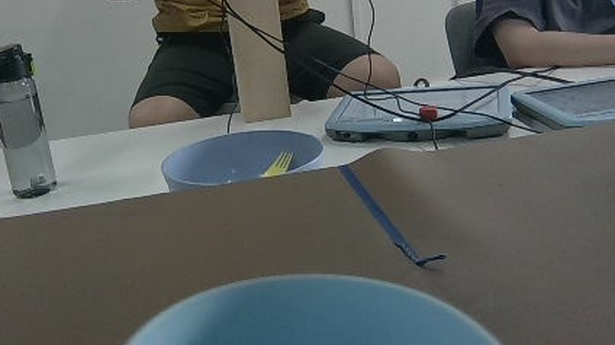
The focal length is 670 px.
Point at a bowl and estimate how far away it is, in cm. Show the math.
Pixel: (228, 158)
Opposite edges: (161, 169), (321, 142)
Apparent size = √((321 - 161)² + (169 - 142)²) = 162 px
Real size ≈ 19.7 cm
Depth = focal length · real size / apparent size = 670 · 19.7 / 162 = 81.5 cm
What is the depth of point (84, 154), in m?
1.23
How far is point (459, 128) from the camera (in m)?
1.03
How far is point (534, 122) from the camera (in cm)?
107.1
